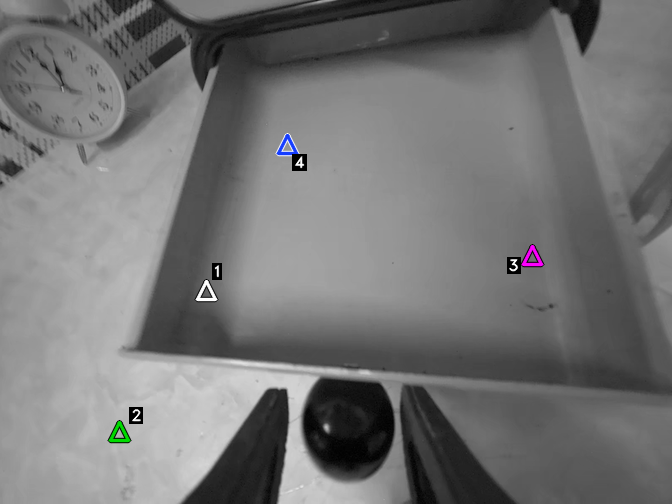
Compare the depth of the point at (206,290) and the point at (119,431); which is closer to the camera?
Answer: The point at (206,290).
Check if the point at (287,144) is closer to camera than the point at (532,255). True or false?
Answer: False.
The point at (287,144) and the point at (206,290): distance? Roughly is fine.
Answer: 81 millimetres.
